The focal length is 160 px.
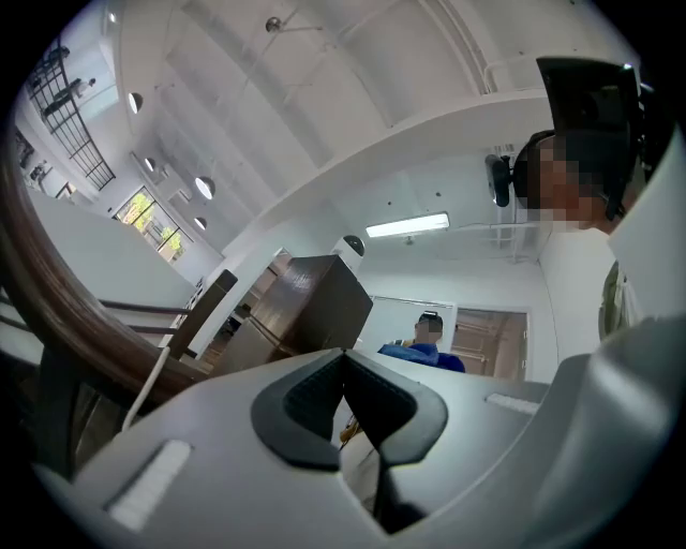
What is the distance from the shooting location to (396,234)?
7.282 feet

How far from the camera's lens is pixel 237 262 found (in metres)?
2.523

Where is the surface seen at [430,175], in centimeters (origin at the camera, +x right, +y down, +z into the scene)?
(125.0, -141.2, 197.4)

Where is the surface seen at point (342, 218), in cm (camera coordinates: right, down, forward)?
(-3.4, -124.8, 358.6)

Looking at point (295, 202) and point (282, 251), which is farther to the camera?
point (282, 251)

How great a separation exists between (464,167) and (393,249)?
198.6 cm

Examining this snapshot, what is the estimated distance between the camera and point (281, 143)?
2.446 metres

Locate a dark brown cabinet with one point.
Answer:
(311, 306)

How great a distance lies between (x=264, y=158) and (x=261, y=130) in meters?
0.589

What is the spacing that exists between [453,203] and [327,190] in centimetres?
207.5

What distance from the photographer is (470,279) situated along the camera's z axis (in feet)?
6.737

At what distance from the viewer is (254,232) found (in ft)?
8.085

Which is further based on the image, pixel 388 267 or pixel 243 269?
pixel 388 267

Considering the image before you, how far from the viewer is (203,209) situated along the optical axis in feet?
13.929

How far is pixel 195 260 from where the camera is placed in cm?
458.7

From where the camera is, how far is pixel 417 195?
2320 millimetres

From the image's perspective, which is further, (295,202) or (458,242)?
(458,242)

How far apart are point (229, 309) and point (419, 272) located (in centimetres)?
313.5
